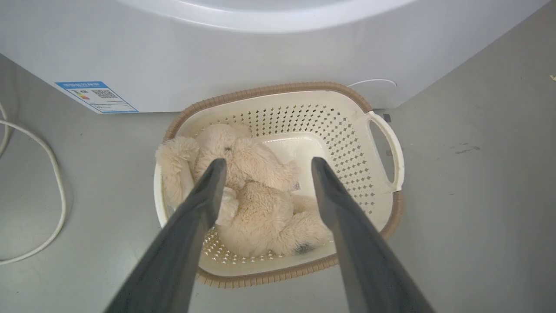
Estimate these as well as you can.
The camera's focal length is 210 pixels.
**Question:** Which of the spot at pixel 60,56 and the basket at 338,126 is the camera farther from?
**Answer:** The basket at 338,126.

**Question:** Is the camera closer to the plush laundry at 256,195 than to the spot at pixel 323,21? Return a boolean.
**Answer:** False

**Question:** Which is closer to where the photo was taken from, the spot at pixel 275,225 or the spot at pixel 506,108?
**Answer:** The spot at pixel 275,225.

